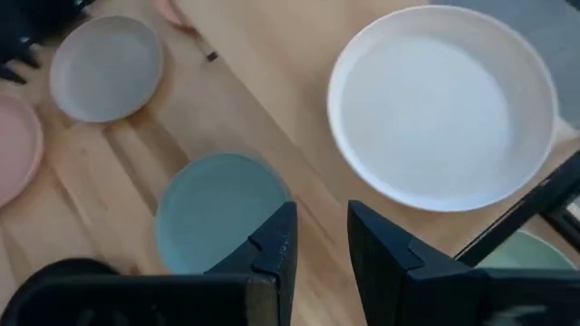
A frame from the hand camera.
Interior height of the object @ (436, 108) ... 1.9 centimetres
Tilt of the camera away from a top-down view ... 14°
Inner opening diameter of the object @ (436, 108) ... 17.3 centimetres
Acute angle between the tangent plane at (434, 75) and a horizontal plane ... 9°
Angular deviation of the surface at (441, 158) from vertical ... 79°
